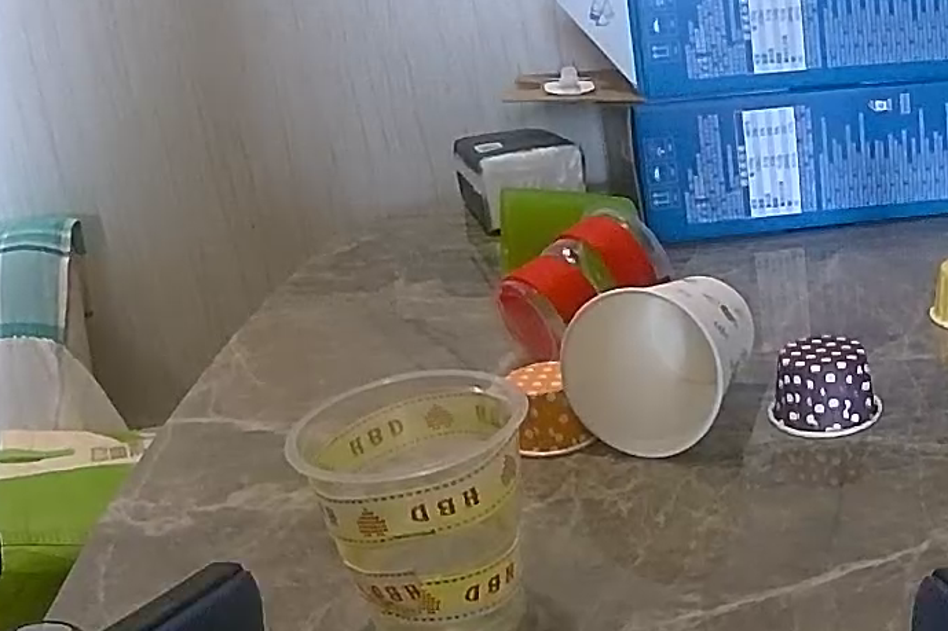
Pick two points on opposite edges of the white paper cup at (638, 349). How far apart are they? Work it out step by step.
Physical span ≈ 6.9 cm
Opposite edges: (576, 317), (725, 395)
Span in the image = √((725 - 576)² + (395 - 317)²) = 168 px
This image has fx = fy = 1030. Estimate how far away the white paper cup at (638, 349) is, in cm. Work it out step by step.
Depth = focal length · physical span / span in the image = 1030 · 6.9 / 168 = 42.3 cm
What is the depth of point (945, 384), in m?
0.45
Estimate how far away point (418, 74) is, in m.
0.93
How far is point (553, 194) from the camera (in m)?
0.62
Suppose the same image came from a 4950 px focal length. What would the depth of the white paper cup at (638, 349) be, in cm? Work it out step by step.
Depth = focal length · physical span / span in the image = 4950 · 6.9 / 168 = 203.3 cm
